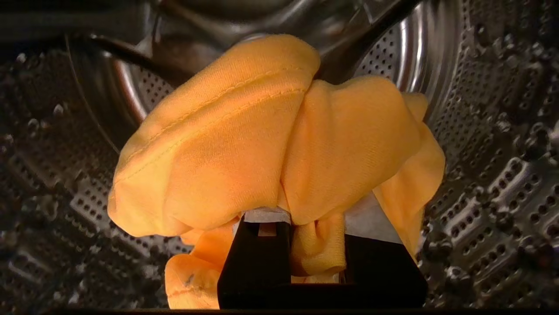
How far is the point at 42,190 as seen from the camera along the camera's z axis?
0.347m

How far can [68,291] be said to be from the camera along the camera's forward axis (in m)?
0.318

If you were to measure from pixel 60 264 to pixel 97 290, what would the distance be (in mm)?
52

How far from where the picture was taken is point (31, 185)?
13.27 inches

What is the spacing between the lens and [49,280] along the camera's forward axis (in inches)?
12.19

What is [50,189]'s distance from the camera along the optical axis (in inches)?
13.97

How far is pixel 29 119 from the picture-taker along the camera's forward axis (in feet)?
1.091

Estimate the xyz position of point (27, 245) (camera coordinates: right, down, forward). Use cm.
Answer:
(-27.8, 9.6, 30.9)

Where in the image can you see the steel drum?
(489, 144)

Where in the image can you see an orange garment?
(245, 144)

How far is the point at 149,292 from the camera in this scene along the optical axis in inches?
15.17

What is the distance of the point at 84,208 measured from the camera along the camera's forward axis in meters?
0.386

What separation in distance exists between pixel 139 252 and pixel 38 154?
181mm

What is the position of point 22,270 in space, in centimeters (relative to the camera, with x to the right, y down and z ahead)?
(-26.9, 11.7, 29.4)

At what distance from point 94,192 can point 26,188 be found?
8.0cm

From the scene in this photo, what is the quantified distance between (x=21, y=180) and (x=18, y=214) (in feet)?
0.130
